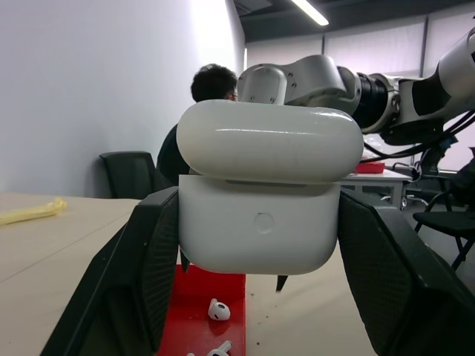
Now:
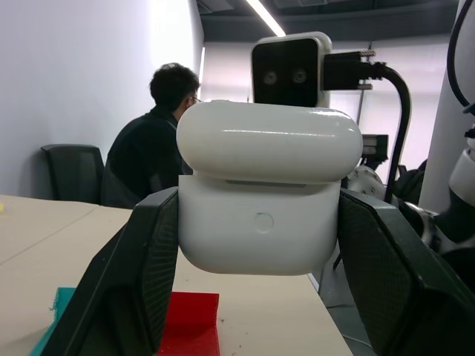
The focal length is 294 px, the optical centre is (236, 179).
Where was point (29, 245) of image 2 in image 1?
[85, 235]
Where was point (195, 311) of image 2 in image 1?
[222, 284]
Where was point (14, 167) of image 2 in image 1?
[78, 174]
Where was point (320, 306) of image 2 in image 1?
hidden
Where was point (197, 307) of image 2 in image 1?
[223, 279]
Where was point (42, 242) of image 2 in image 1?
[96, 232]
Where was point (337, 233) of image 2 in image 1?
on the gripper
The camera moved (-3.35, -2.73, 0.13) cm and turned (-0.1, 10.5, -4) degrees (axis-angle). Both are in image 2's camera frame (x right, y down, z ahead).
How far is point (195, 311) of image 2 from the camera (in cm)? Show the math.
Same point in image 1: (222, 284)
Lens distortion: small
With the camera's turn undone = (222, 284) rotated by (0.1, -10.5, 4) degrees = (159, 283)
Shift in x = 159 - 195 = -36 px
Pixels from centre = 159 - 236 = -77 px
Depth = (focal length * move right - pixels from centre * move ahead) / shift = (294 * (-3.35) - (-77) * 0.13) / (-36) = (-984.9 - (-10.01)) / (-36) = -974.89 / (-36) = 27.1 cm
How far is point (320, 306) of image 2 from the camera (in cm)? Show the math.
Same point in image 1: hidden, so can't triangulate
Depth by eye: about 35.5 cm
